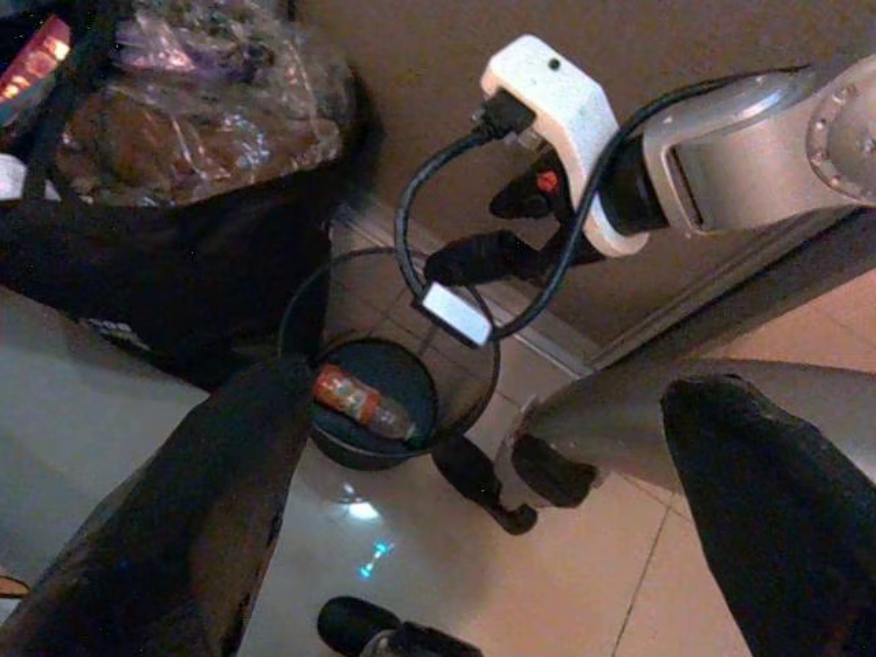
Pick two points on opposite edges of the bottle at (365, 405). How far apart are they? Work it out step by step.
True size ≈ 4.7 cm
Endpoints: (357, 421), (374, 390)
Apparent size = √((374 − 357)² + (421 − 390)²) = 35 px
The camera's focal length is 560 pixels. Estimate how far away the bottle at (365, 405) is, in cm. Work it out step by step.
Distance = focal length × true size / apparent size = 560 × 4.7 / 35 = 75.2 cm
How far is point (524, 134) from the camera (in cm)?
26.3
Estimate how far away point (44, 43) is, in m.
0.575
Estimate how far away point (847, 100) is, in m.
0.192
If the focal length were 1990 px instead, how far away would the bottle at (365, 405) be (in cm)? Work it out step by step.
Distance = focal length × true size / apparent size = 1990 × 4.7 / 35 = 267.2 cm
